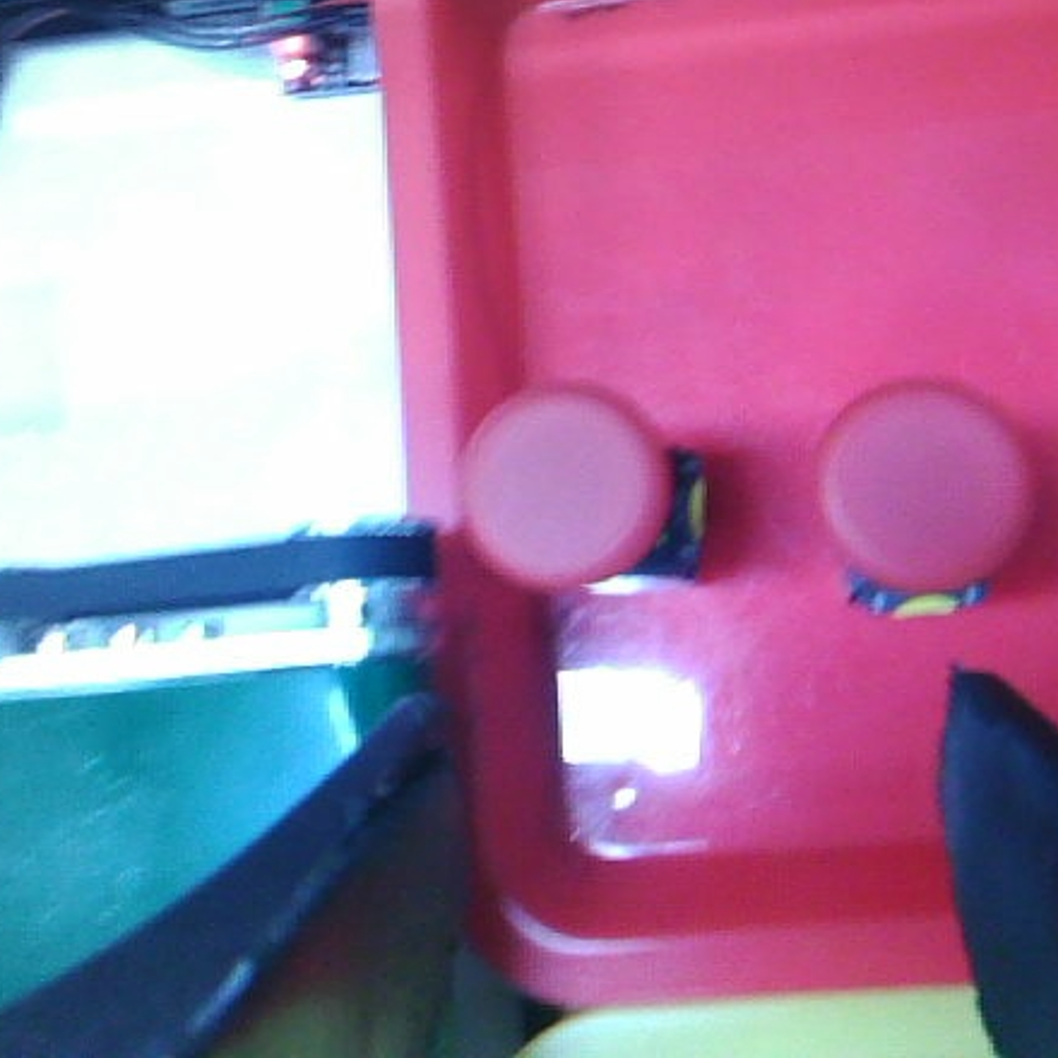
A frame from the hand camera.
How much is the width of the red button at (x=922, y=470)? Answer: 3.5 cm.
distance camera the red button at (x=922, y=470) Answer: 20.3 cm.
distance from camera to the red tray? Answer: 29.8 cm.
